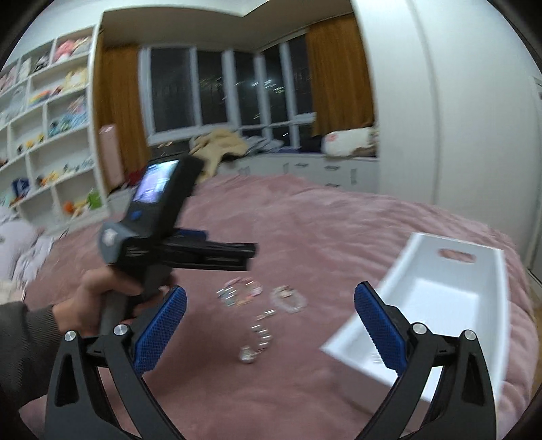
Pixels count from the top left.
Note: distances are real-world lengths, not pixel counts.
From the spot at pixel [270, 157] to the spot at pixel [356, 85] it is four feet.
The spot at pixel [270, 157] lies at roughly eight feet from the camera.
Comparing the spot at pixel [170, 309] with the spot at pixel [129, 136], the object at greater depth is the spot at pixel [129, 136].
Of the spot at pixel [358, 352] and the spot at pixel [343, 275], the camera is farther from the spot at pixel [343, 275].
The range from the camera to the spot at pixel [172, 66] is six feet.
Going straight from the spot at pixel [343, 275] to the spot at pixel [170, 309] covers one foot.
